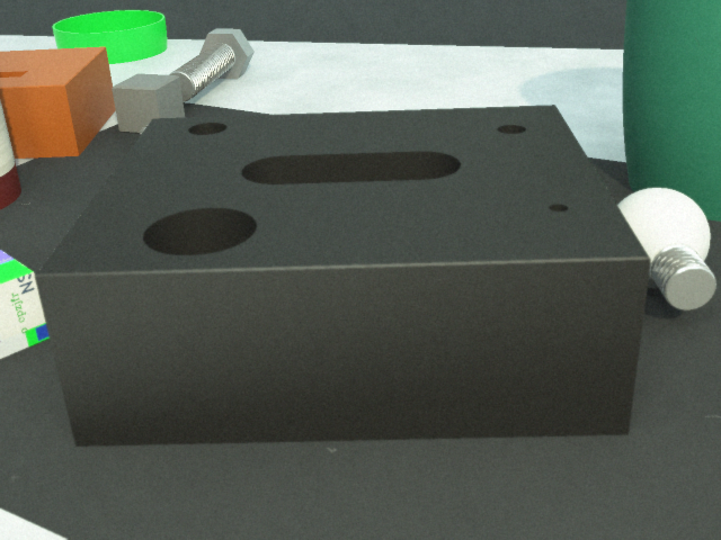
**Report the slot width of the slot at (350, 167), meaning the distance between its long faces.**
0.026 metres

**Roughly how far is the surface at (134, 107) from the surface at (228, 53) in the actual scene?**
0.112 metres

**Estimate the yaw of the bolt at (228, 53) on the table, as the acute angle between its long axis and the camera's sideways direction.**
78 degrees

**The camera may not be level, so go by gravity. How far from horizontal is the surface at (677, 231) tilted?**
30 degrees

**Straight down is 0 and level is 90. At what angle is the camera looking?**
62 degrees

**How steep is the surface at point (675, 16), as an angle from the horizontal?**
89 degrees

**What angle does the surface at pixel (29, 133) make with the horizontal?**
90 degrees

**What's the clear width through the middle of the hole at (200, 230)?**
0.032 metres

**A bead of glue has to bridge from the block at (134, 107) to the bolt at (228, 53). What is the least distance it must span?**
0.016 metres

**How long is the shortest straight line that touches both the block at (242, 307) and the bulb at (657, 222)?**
0.012 metres

